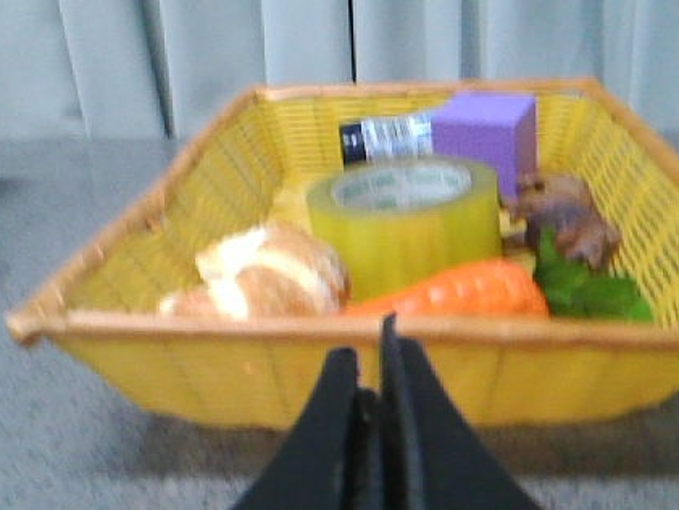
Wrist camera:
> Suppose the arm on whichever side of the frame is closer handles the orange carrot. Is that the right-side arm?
yes
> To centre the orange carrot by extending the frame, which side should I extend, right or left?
right
